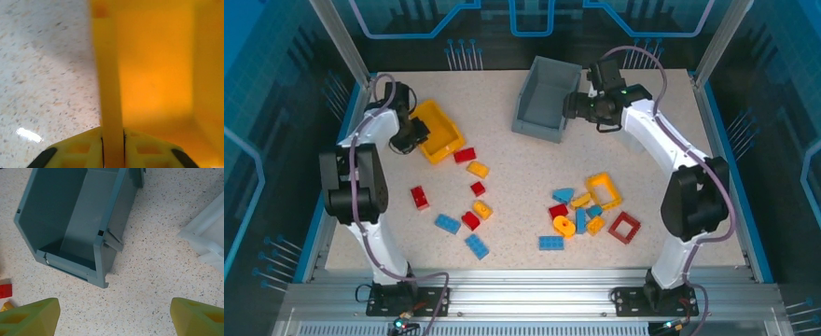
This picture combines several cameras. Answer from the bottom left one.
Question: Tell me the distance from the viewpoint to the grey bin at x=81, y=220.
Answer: 30.5 cm

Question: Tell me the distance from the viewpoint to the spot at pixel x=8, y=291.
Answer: 32.8 cm

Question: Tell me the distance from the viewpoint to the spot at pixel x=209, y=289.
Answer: 22.6 cm

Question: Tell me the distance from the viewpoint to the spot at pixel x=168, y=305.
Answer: 23.9 cm

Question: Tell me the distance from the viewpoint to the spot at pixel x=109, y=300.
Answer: 26.8 cm

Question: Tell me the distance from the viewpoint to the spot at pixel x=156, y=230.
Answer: 26.2 cm

